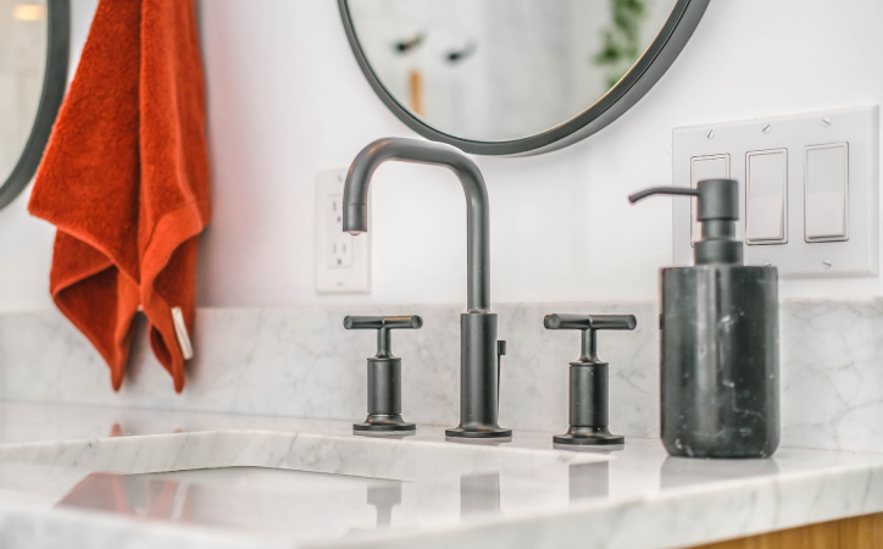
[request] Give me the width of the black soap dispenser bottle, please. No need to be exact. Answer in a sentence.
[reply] The width across the black soap dispenser bottle works out to 78 mm.
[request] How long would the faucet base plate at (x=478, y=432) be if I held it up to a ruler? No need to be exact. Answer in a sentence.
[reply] The estimate for the length of the faucet base plate at (x=478, y=432) is 51 mm.
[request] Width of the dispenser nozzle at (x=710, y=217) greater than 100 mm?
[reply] No
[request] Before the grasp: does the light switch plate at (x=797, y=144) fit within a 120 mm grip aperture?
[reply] No
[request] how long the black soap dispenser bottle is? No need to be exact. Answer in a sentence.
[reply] Tip to tip, the black soap dispenser bottle measures about 187 mm.
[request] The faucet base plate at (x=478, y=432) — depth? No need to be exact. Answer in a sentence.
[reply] From where the picture was taken, the faucet base plate at (x=478, y=432) is about 1219 mm away.
